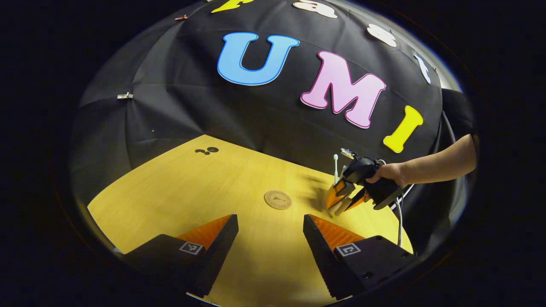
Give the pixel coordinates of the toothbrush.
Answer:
(336, 172)

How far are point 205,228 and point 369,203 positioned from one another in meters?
0.692

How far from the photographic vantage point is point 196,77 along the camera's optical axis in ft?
1.439

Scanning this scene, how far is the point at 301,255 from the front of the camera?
0.228 metres

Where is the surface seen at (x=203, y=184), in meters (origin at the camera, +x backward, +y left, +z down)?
(-0.362, 0.205, 0.095)

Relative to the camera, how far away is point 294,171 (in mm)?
620

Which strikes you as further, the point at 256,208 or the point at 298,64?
the point at 298,64

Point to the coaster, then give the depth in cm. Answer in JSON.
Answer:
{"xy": [278, 200], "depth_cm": 40.5}

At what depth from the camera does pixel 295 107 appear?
52.3cm

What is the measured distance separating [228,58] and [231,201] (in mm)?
603

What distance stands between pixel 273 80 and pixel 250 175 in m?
0.425

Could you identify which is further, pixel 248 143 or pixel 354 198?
pixel 248 143

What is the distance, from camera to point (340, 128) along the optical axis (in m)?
0.555

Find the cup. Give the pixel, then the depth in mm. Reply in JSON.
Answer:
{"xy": [341, 206], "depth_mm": 352}

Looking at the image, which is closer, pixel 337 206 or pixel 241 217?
pixel 241 217

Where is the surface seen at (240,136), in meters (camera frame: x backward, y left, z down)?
(-0.648, 0.156, -0.112)

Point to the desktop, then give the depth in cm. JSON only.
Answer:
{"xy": [179, 192], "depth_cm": 29.7}

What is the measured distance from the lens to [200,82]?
1.494 ft

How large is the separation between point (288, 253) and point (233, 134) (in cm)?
59.6

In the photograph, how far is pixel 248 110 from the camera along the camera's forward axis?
1.806 ft

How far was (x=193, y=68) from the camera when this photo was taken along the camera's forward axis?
41.0 cm
